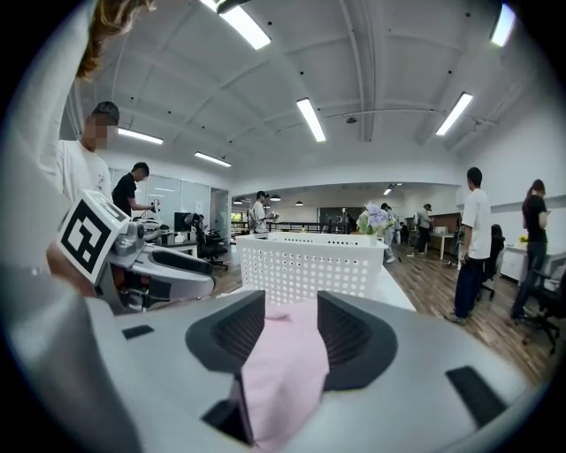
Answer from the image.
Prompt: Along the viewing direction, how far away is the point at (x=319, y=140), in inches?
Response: Around 100.2 in

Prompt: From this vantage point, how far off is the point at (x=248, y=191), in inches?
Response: Around 197.0 in

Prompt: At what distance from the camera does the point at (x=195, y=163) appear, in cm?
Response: Around 393.9 cm

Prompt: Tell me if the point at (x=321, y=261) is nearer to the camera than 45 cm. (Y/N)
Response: Y

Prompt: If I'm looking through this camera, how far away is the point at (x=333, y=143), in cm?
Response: Around 354.6 cm

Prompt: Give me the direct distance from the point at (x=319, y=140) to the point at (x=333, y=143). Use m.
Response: Around 1.377 m

